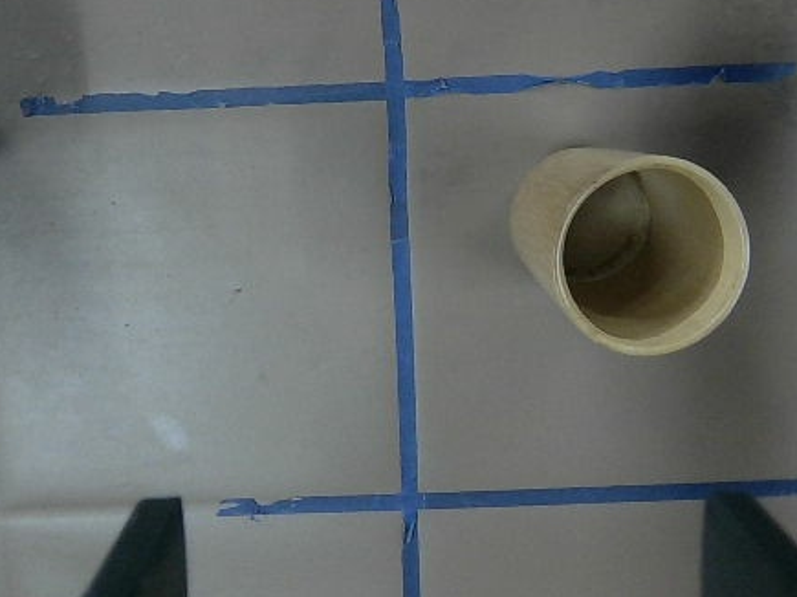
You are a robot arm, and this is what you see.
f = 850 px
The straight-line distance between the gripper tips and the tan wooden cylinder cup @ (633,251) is 331 mm.
